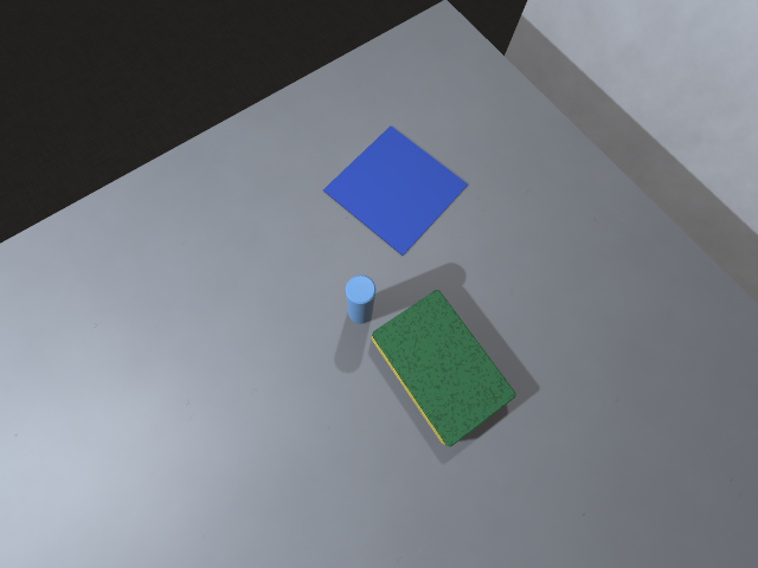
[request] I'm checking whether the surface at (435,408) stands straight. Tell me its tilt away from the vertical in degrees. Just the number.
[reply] 90
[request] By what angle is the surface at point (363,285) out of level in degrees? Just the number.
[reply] 0
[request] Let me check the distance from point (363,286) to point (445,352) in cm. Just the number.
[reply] 9
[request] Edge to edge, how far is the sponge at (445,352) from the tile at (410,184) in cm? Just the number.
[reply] 5
